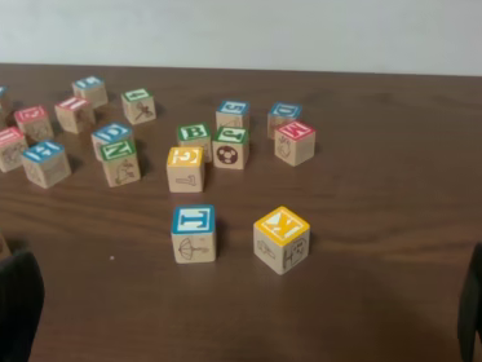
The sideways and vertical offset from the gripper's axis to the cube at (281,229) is 1 inch to the right and 4 inches down.
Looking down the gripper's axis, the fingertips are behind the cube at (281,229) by 7 inches.
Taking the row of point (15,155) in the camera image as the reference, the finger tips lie below it.
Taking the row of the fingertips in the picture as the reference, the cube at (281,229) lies above it.
